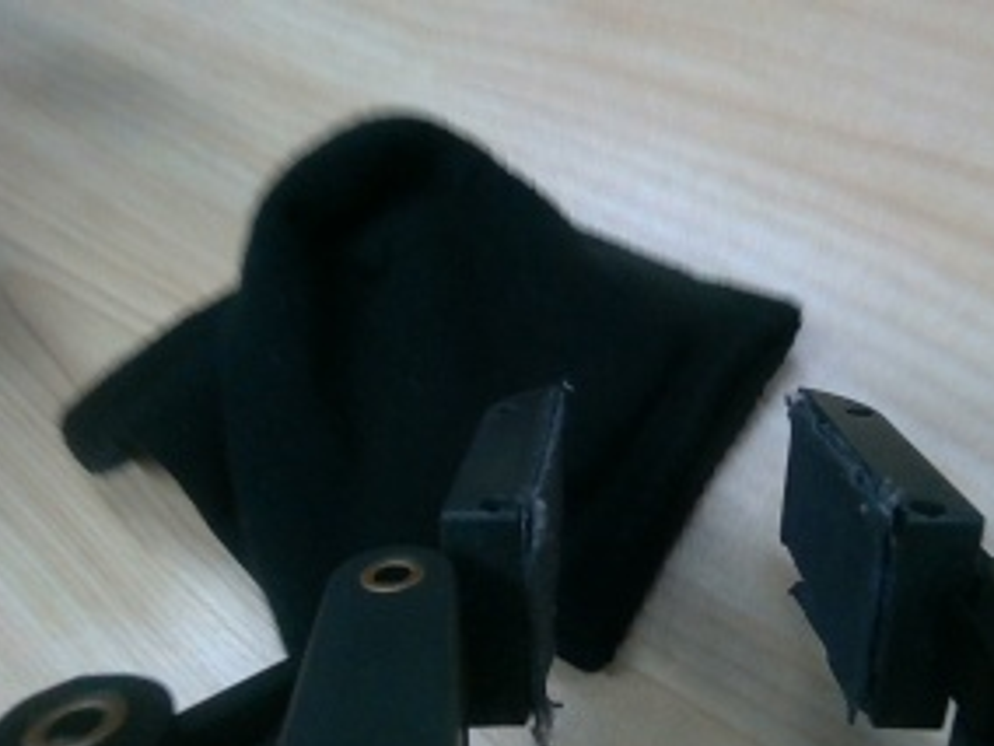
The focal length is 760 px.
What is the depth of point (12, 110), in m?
0.208
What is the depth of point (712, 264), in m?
0.153
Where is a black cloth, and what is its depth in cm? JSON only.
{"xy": [428, 299], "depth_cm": 13.8}
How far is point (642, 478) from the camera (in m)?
0.114
